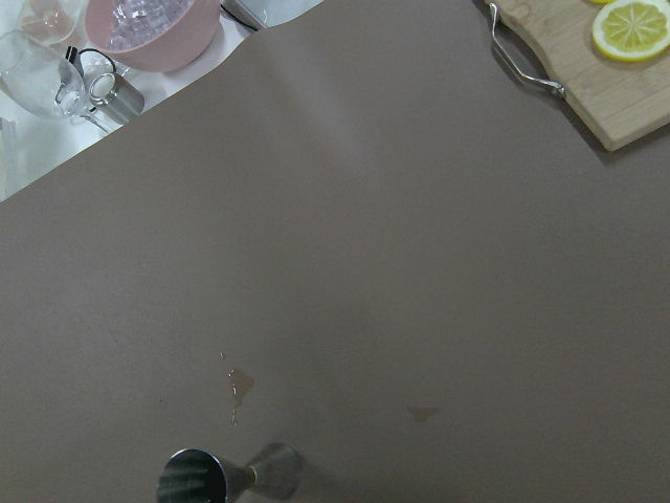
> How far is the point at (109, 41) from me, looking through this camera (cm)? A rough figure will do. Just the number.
67
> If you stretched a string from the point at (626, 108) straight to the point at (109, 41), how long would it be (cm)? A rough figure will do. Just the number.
64
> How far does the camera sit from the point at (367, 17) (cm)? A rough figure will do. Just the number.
50
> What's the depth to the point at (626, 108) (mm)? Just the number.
363
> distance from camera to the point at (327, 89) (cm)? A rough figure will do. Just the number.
48
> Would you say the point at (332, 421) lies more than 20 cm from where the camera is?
yes
